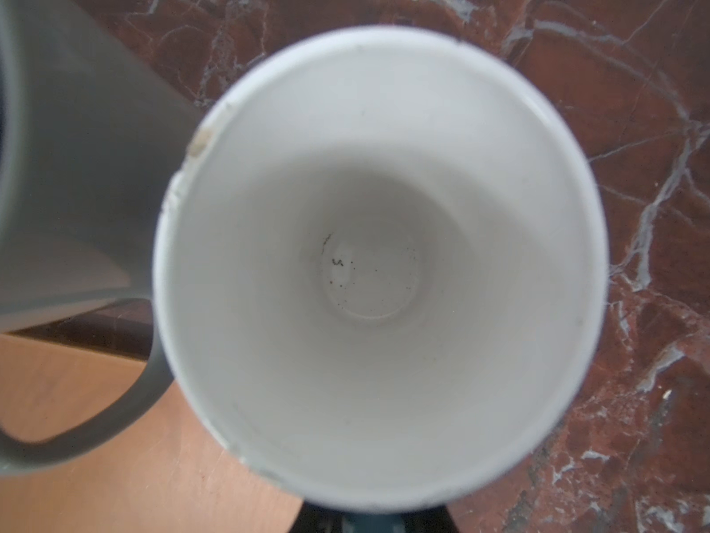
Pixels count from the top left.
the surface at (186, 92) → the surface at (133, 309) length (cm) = 11.2
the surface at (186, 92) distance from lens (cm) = 16.2
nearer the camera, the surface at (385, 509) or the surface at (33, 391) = surface at (385, 509)
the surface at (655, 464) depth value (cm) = 15.5
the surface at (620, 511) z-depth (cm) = 15.7
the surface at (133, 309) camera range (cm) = 16.8
